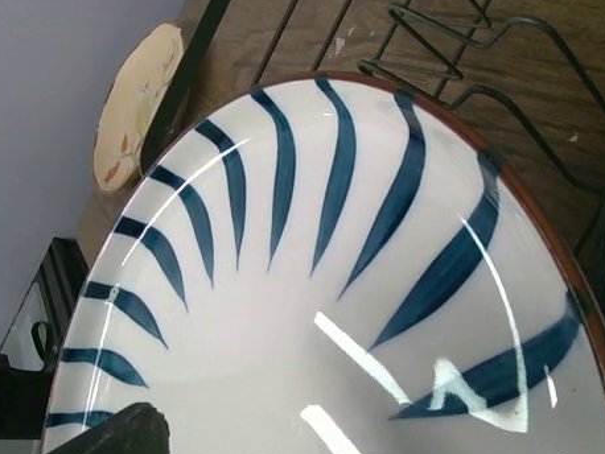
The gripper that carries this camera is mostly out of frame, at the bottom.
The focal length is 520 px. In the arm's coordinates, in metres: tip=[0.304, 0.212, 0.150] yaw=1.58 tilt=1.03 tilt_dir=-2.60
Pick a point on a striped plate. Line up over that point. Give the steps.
Striped plate: pixel (357, 322)
Where the gripper would land: (436, 439)
Gap right in the picture ≈ -0.023 m
Gap up in the picture ≈ 0.029 m
Picture right, in the arm's axes = (cos(yaw), sin(yaw)) = (cos(1.58), sin(1.58)) = (-0.009, 1.000)
Picture up, in the arm's axes = (-sin(yaw), cos(yaw)) = (-1.000, -0.009)
Move = gap right · picture right + gap up · picture up = -0.023 · (-0.009, 1.000) + 0.029 · (-1.000, -0.009) = (-0.029, -0.023) m
Goal = tip + move = (0.304, 0.212) + (-0.029, -0.023) = (0.275, 0.189) m
Length of the move = √((-0.029)² + (-0.023)²) = 0.037 m
Lined up before moving (within 0.02 m)? 0.037 ≥ 0.02, so no
